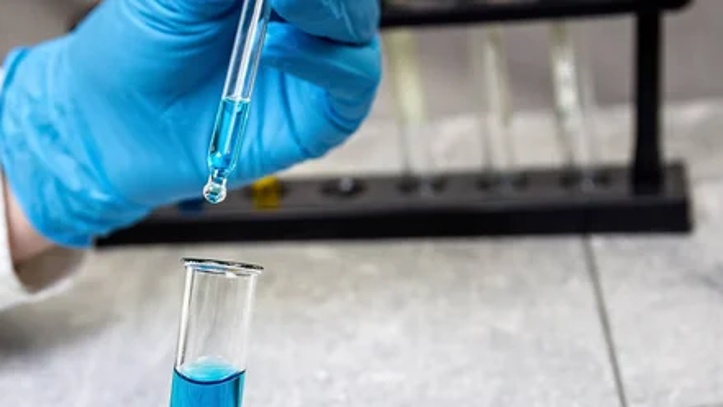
depth of the glass test tube located at (409, 104) ... 1109 millimetres.
foreground pick, pixel (212, 378) vs pixel (150, 255) ... Pixel (212, 378).
pixel (259, 235) observed depth ... 1110 millimetres.
measured distance pixel (212, 378) to the glass test tube located at (409, 104) ... 426 millimetres.
depth of pixel (272, 340) ... 992 millimetres.
